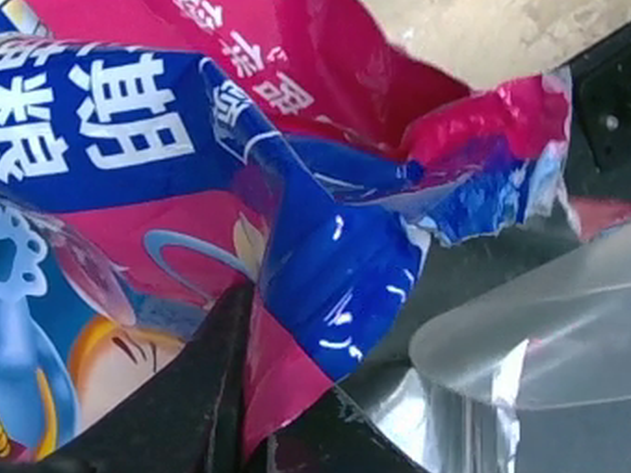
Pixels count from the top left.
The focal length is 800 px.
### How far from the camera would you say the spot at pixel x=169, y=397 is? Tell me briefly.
Roughly 0.095 m from the viewpoint.

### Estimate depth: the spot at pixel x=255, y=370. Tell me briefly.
About 0.105 m.

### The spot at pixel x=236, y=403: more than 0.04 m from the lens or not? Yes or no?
Yes

